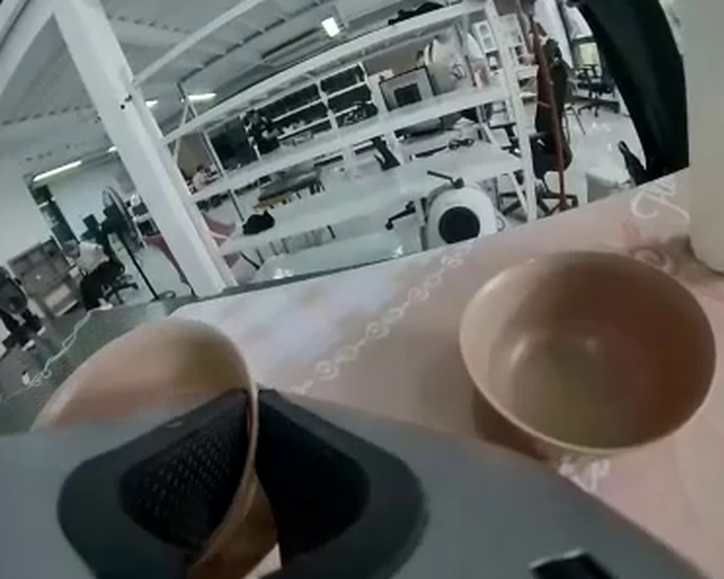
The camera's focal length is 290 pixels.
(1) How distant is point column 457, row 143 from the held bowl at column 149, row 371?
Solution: ~7.1 ft
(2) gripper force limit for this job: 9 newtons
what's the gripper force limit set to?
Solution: the gripper force limit is 9 newtons.
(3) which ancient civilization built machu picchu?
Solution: machu picchu was built by the inca.
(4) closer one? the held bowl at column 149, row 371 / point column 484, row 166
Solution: The held bowl at column 149, row 371
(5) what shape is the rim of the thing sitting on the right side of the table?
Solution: round, like a circle
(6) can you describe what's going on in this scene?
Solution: a gripper with dark fingers is pinching the edge of a bowl over a table with a patterned cloth, and another bowl sits to the right. behind the table there's a big workshop-like room with white shelving, chairs and ceiling lights.
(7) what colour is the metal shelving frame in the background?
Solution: the shelving frame is white.
